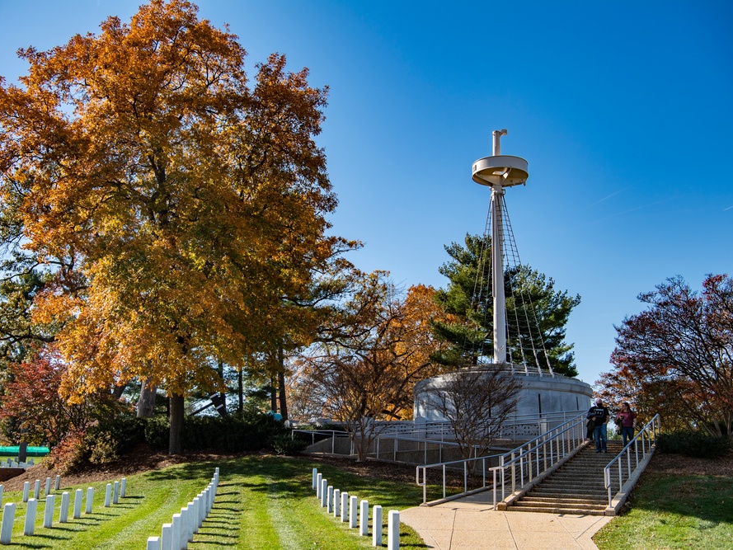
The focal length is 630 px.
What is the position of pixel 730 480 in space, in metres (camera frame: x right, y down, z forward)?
(8.37, 4.73, 14.68)

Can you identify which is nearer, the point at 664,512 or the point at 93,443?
the point at 664,512

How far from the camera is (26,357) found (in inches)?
1103

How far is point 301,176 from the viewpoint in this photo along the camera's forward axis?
72.9 feet

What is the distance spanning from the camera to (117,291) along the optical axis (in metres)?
17.2

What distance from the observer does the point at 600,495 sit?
1415cm

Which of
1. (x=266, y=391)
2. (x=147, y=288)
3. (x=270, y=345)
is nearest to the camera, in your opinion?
(x=147, y=288)

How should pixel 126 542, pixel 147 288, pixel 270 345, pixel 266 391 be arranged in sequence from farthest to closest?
pixel 266 391
pixel 270 345
pixel 147 288
pixel 126 542

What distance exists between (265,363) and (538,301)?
20.0m

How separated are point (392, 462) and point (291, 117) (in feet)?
39.9

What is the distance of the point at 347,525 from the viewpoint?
11503 mm

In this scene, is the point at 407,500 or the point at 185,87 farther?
the point at 185,87

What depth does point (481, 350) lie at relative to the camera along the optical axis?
3506cm

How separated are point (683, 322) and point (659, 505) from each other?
933 cm

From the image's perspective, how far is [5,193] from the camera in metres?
19.1

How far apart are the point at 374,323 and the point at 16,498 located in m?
17.5

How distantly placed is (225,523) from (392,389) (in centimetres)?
1091

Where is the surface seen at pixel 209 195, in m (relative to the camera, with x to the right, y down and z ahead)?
(-4.49, -2.29, 17.93)

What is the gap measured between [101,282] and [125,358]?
227 cm

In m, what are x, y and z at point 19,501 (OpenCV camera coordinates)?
(-9.26, 6.05, 16.57)

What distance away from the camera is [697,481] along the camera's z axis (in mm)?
14846

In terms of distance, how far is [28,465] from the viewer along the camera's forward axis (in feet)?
85.6

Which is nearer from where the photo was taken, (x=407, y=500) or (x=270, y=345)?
(x=407, y=500)
